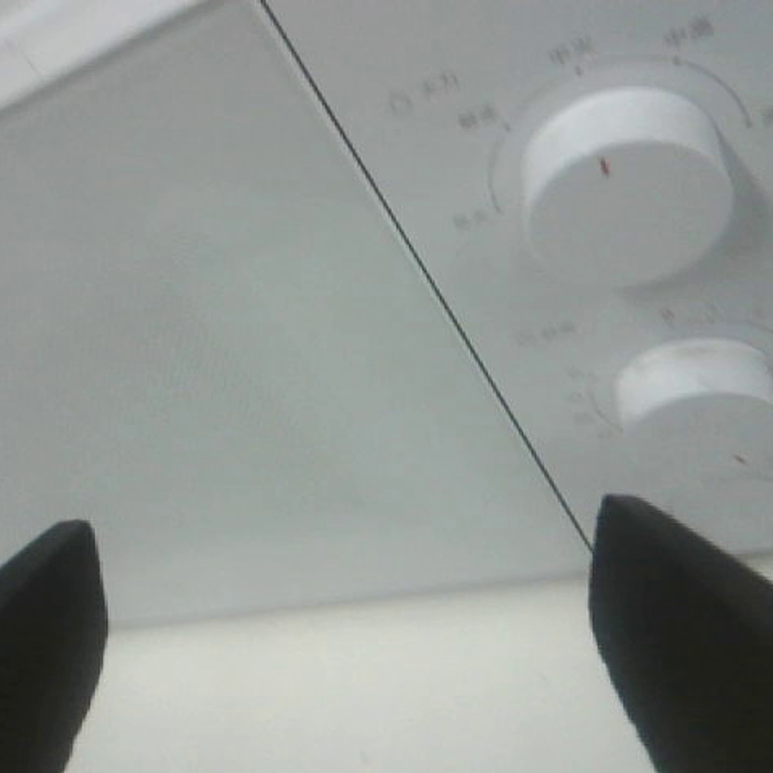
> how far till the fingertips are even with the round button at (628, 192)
~0.05m
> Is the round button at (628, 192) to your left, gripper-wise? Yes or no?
no
